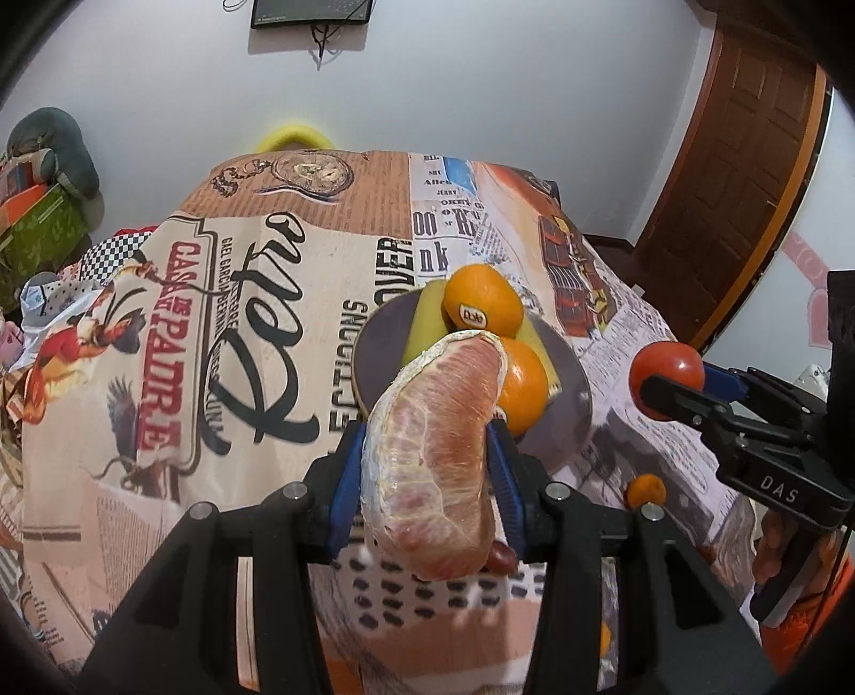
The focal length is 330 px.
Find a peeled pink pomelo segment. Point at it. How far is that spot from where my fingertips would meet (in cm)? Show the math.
Where the fingertips would meet: at (427, 430), depth ≈ 13.1 cm
Peeled pink pomelo segment: at (426, 503), depth ≈ 8.8 cm
Ahead = object depth − fingertip depth = 8.8 − 13.1 = -4.3 cm
Right of the fingertips ≈ 0.0 cm
Down from the fingertips ≈ 1.1 cm
Distance = √(ahead² + right² + down²) = √((-4.3)² + 0.0² + 1.1²) = 4.4 cm
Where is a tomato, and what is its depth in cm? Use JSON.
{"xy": [675, 360], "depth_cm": 14.0}
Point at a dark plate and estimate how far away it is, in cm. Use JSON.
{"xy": [559, 433], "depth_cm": 23.0}
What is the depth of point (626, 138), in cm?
131.1
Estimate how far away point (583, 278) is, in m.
0.41
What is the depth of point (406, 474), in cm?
9.2
